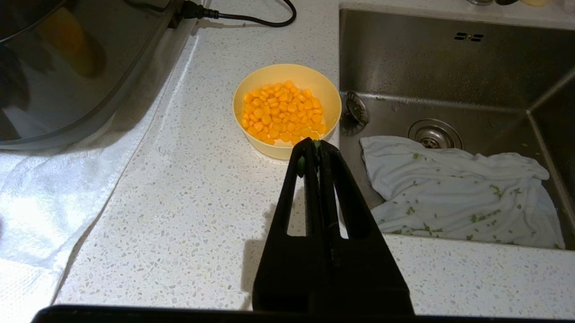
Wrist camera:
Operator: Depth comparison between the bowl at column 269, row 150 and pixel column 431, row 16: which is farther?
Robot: The more distant is pixel column 431, row 16.
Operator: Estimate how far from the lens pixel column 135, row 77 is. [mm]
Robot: It's 340 mm away.
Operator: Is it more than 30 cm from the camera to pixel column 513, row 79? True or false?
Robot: True.
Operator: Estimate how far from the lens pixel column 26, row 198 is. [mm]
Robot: 330 mm.
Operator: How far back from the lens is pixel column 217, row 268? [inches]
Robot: The camera is 12.0 in from pixel column 217, row 268.
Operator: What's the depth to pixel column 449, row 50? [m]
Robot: 0.551 m.
